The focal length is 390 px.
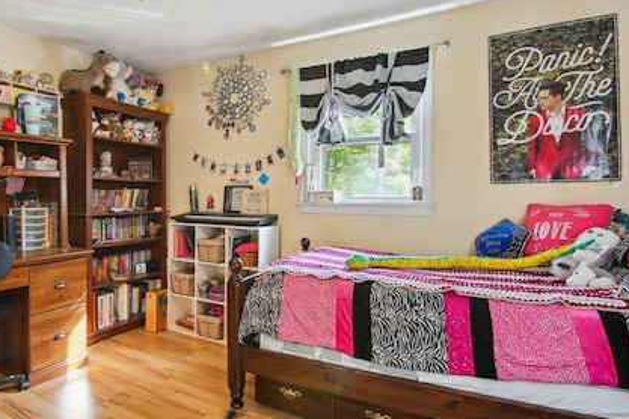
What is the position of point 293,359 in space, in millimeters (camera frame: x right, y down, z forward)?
(-127, 760, 2012)

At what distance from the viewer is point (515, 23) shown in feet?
8.92

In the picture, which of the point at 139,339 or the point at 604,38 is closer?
the point at 604,38

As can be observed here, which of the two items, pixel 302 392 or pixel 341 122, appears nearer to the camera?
pixel 302 392

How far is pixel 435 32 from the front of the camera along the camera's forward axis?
113 inches

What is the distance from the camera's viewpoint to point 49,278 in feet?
7.44

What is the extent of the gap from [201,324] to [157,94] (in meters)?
2.31

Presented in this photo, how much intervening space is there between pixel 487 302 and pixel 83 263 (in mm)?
2418

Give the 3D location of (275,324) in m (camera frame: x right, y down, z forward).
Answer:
(-0.22, 0.59, 2.02)

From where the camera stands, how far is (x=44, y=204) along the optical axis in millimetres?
2632

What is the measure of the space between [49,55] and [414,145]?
2.97 m

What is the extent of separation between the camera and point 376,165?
3.12 metres

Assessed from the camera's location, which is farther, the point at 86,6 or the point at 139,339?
the point at 139,339

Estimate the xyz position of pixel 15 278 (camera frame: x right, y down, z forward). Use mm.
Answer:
(-1802, 417, 2082)

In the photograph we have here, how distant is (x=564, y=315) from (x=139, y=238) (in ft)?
10.1

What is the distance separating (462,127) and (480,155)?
0.75ft

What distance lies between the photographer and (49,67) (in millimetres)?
2824

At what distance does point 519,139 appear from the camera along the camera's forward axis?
2749 mm

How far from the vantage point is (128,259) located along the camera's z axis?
3.36 metres

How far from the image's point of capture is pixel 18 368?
2.22 m

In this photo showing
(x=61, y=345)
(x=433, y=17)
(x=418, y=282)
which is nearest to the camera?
(x=418, y=282)

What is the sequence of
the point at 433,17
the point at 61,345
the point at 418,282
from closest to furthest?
the point at 418,282
the point at 61,345
the point at 433,17

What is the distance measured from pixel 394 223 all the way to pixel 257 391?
1.53m
